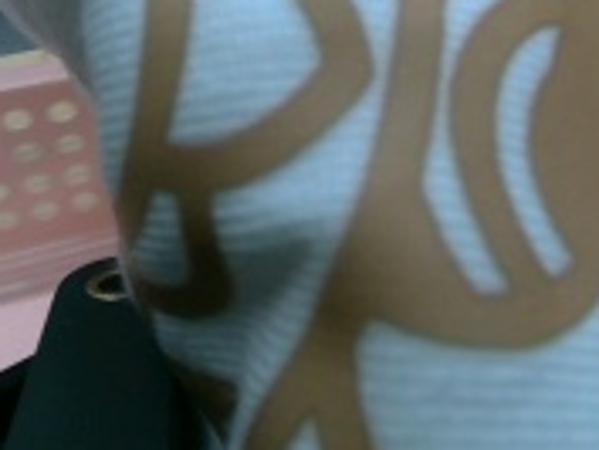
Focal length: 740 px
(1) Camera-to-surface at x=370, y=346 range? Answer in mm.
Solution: 53 millimeters
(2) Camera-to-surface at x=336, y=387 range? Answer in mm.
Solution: 54 millimeters
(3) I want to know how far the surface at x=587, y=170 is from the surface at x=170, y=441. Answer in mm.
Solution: 43 millimeters
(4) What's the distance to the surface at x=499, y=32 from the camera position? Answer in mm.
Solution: 53 millimeters
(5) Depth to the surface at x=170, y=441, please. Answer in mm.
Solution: 68 millimeters
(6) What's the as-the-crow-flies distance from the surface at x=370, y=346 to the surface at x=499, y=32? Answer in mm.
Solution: 25 millimeters
